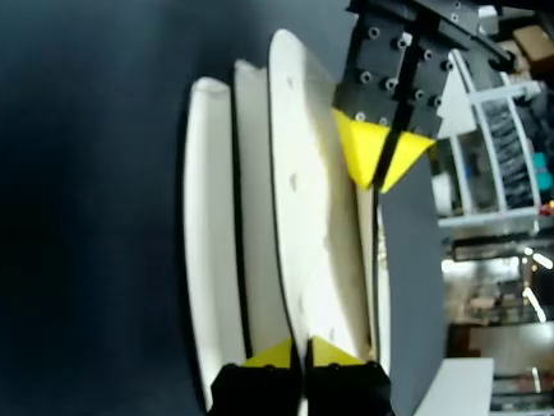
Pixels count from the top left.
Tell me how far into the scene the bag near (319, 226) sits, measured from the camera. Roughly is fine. The depth is 0.13 metres.
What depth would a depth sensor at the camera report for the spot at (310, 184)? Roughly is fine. Approximately 0.12 metres.
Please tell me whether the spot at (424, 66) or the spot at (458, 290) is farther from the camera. The farther one is the spot at (458, 290).
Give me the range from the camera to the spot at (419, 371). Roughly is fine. I'd estimate 0.38 metres.
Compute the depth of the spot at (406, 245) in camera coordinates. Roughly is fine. Approximately 0.37 metres.
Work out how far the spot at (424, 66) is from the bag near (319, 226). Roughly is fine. Just about 0.11 metres.
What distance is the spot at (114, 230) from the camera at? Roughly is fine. The depth is 0.11 metres.
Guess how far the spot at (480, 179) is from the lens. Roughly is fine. The camera is 2.09 metres from the spot at (480, 179).
